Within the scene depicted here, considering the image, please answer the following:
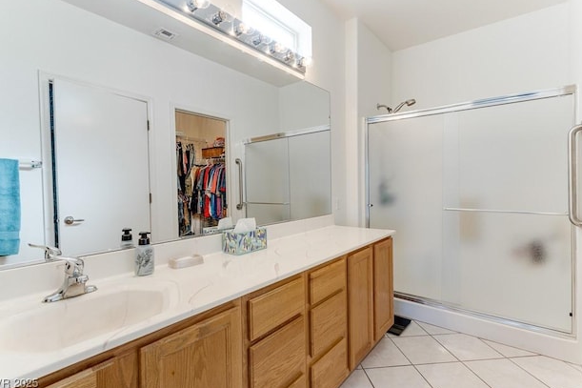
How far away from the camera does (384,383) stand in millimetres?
1684

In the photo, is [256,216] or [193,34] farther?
[256,216]

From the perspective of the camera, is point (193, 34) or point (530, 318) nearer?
point (193, 34)

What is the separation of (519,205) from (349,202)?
1.28 m

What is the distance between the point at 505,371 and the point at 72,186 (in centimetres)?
257

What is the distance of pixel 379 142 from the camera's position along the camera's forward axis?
2648mm

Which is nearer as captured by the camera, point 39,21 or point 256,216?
point 39,21

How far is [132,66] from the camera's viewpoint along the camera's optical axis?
3.91ft

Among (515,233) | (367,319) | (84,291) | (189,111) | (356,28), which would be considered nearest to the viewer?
(84,291)

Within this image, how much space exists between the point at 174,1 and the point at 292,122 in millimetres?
1009

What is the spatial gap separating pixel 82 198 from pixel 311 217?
1509 mm

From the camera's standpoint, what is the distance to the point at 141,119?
124cm

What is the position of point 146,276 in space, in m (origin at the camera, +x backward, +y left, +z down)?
(-1.13, 0.59, 0.33)

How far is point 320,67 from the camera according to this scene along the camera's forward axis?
2286 mm

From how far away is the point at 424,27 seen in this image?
268 cm

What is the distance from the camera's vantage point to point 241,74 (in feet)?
5.54

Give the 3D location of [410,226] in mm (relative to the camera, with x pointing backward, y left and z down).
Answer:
(-2542, -1084, 293)

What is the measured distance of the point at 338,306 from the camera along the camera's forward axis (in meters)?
1.50

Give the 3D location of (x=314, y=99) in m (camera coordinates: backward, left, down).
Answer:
(-2.24, -0.19, -0.76)

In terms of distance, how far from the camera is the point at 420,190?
2.48 meters

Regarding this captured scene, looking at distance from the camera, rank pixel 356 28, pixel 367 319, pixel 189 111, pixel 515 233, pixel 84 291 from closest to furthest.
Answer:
1. pixel 84 291
2. pixel 189 111
3. pixel 367 319
4. pixel 515 233
5. pixel 356 28

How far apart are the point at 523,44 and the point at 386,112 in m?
1.27

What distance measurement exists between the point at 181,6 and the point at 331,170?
61.7 inches
